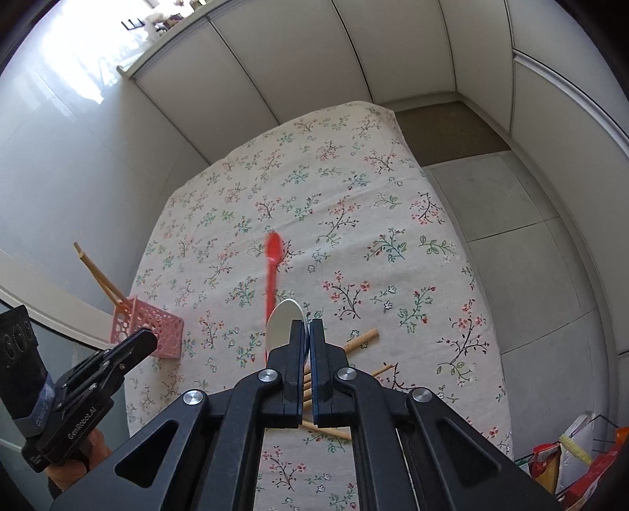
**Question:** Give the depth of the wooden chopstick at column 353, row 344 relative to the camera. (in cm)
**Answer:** Roughly 23.8cm

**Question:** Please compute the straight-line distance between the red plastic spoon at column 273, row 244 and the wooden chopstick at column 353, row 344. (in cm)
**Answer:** Roughly 18.7cm

